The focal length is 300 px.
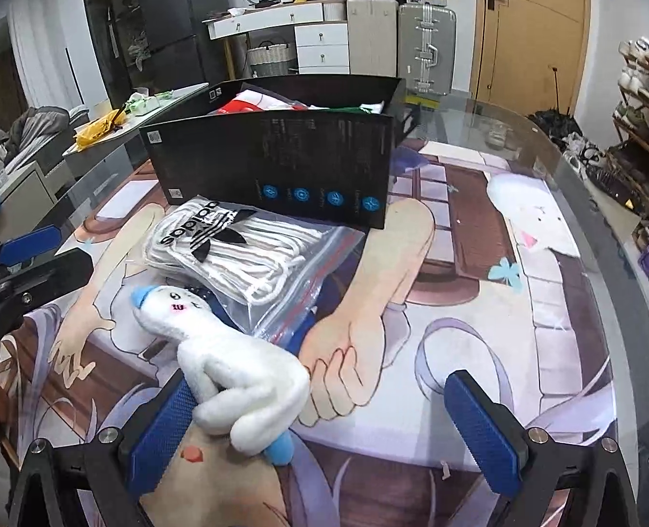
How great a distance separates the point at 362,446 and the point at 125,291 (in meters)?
0.17

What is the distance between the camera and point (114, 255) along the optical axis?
0.19m

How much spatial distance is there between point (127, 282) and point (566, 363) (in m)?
0.27

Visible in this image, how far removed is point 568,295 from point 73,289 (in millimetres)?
275

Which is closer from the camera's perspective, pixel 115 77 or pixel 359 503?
pixel 359 503

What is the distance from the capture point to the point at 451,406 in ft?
0.33

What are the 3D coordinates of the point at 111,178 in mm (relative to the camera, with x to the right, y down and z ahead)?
(-318, -137, 348)

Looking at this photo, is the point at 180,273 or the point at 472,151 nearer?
the point at 180,273

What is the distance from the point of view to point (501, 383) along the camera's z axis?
110mm

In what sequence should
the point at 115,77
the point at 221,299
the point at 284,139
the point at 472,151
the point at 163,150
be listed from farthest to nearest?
the point at 115,77
the point at 472,151
the point at 163,150
the point at 284,139
the point at 221,299

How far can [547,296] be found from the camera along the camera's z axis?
141mm

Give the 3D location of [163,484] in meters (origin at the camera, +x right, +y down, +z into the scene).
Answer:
(-0.069, 0.091, 0.084)

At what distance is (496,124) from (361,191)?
43.9cm

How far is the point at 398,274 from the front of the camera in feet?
0.52

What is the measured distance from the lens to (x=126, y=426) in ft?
0.20

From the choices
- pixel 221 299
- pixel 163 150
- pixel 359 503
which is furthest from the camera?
pixel 163 150

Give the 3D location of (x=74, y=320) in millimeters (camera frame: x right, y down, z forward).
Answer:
(-173, 34, 147)

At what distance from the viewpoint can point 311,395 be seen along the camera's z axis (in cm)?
11.5

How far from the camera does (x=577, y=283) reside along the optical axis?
14.5 cm

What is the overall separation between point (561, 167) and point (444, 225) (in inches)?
10.96

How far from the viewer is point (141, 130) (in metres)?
0.17

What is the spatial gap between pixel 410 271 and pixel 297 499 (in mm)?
126

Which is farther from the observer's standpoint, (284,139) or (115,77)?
(115,77)
